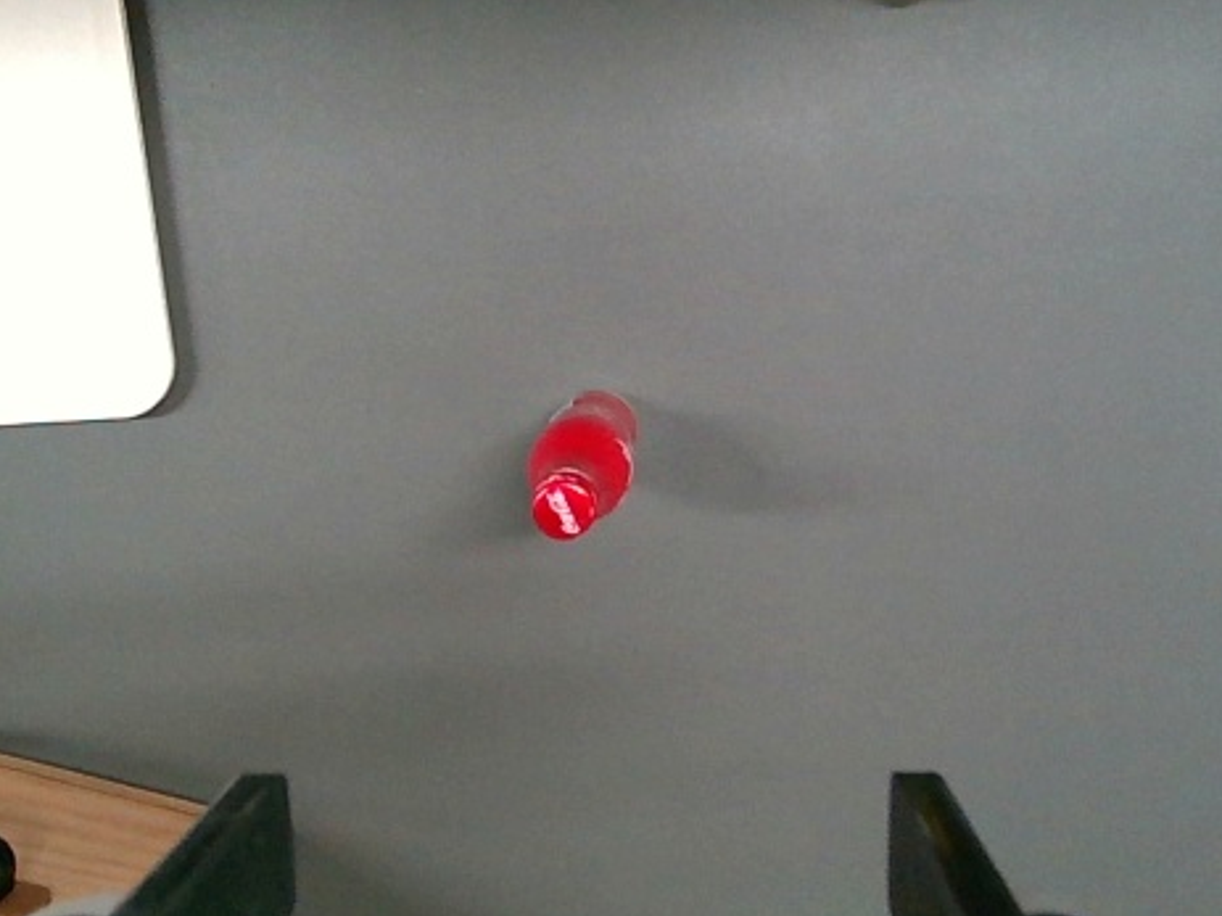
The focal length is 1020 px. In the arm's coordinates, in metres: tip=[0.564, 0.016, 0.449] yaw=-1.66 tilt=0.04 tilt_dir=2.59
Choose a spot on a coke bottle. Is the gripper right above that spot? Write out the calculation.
Coke bottle: pixel (579, 463)
Where the gripper would land: (645, 403)
Error right in the image: about -0.028 m
Error up in the image: about -0.011 m
Image right, in the arm's axes = (cos(yaw), sin(yaw)) = (cos(-1.66), sin(-1.66)) = (-0.089, -0.996)
Image up, in the arm's axes = (-sin(yaw), cos(yaw)) = (0.996, -0.089)
Move = error right * image right + error up * image up = -0.028 * (-0.089, -0.996) + (-0.011) * (0.996, -0.089) = (-0.008, 0.029) m
Goal = tip + move = (0.564, 0.016) + (-0.008, 0.029) = (0.556, 0.045) m
Length of the move = sqrt((-0.008)^2 + 0.029^2) = 0.030 m
Lined up (within 0.02 m)? 0.030 >= 0.02, so no
